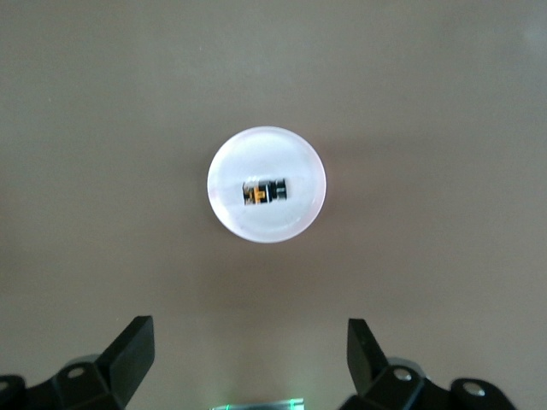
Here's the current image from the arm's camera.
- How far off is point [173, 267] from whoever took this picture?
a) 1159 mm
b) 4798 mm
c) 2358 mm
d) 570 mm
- d
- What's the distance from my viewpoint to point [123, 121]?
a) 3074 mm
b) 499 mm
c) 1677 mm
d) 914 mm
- b
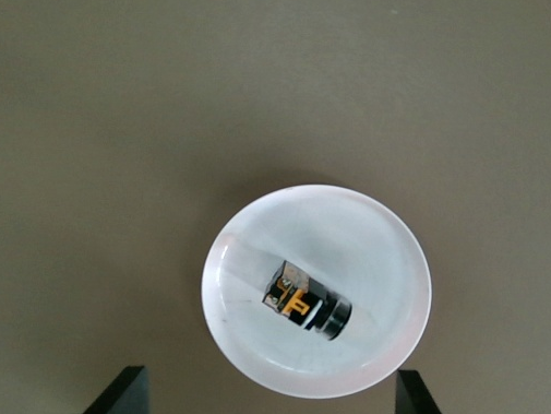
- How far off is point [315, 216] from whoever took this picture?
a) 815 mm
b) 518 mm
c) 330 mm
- c
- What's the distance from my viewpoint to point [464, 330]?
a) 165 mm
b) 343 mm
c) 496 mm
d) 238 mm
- b
